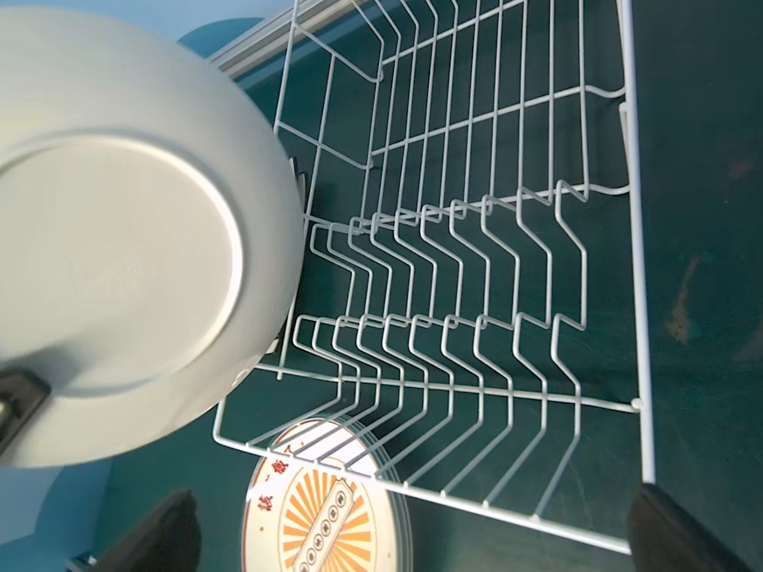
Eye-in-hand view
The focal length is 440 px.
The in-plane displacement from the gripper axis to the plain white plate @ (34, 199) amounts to 148 mm left and 26 mm up.
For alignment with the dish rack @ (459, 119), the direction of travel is right.
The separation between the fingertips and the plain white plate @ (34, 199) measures 186 mm.
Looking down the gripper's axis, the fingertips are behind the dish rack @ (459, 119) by 382 mm.
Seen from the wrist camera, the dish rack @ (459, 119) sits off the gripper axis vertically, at 5 mm up.
